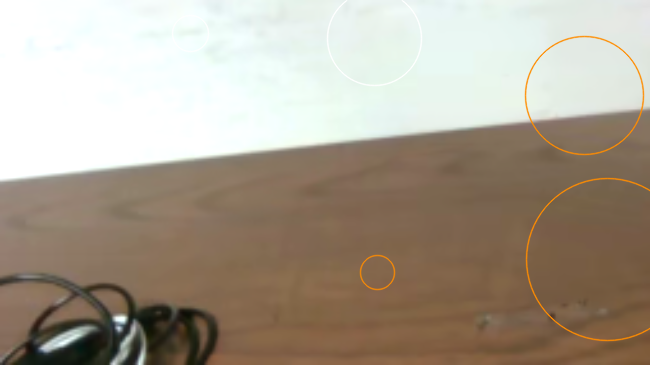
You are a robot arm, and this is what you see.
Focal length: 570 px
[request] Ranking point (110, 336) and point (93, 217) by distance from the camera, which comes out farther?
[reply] point (93, 217)
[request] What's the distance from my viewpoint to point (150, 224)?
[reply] roughly 56 centimetres
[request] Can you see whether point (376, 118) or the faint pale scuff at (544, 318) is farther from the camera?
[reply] point (376, 118)
